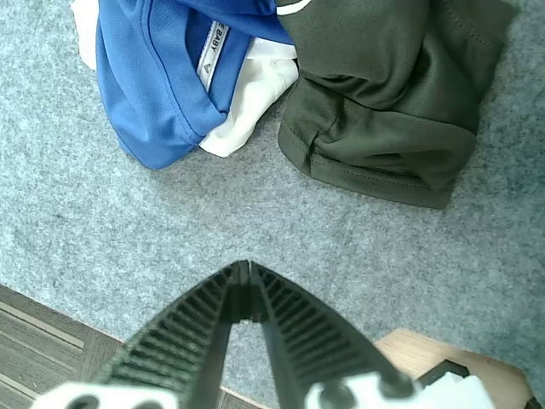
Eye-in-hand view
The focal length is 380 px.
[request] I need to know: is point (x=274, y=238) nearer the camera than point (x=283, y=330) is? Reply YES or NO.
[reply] NO
